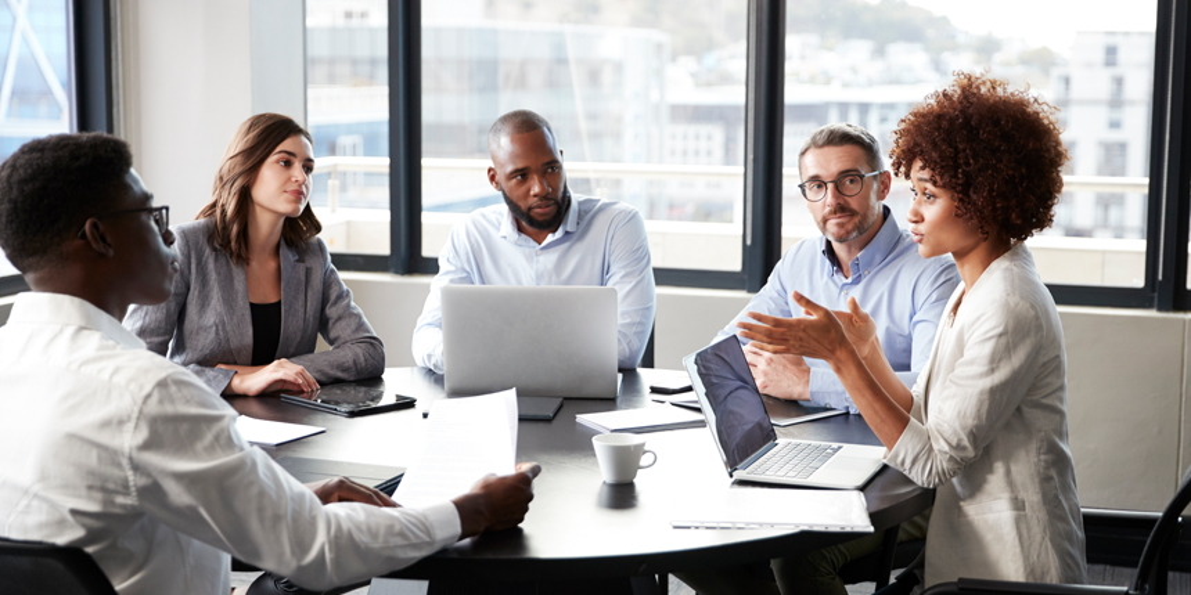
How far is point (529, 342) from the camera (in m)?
2.041
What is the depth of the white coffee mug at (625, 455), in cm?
150.4
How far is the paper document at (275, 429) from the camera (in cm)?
181.7
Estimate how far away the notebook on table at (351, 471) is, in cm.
152.7
